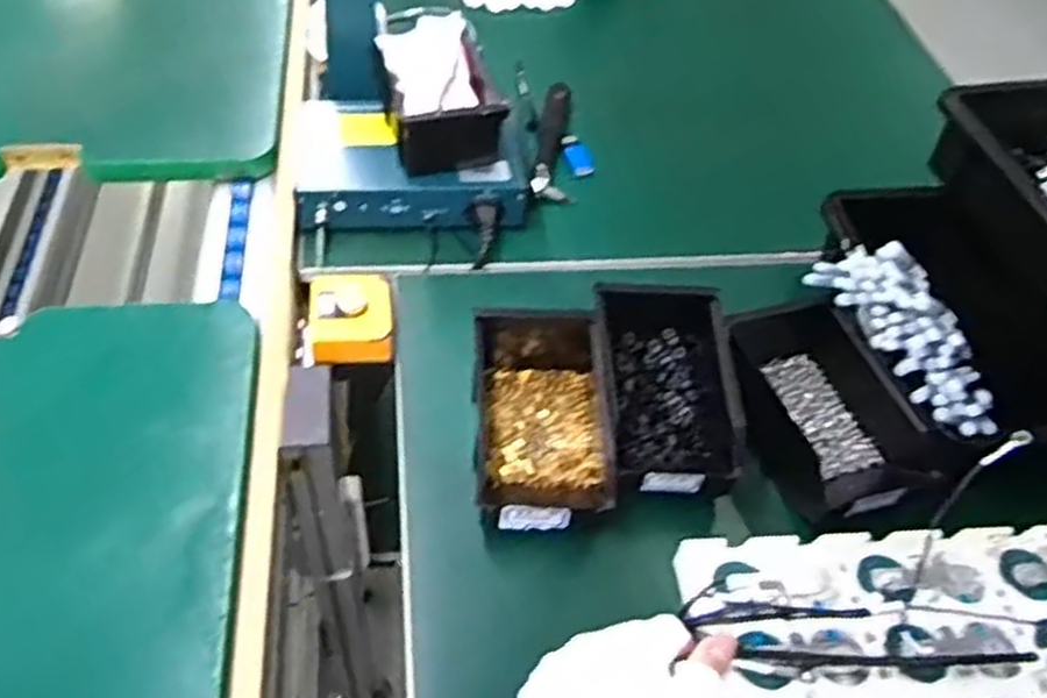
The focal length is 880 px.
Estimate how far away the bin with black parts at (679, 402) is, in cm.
73.7
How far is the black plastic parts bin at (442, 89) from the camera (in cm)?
90.4
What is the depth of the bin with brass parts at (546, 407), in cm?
72.9
